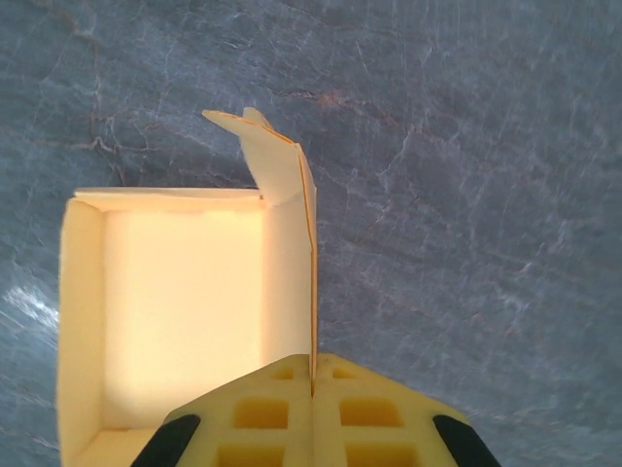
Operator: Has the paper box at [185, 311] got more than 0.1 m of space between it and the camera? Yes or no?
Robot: yes
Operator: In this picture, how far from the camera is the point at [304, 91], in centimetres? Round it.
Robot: about 26 cm
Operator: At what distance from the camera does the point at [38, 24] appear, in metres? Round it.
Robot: about 0.23 m
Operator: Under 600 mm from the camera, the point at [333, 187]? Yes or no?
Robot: yes
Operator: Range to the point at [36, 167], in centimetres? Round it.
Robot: about 23 cm
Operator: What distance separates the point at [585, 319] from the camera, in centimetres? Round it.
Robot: about 31 cm
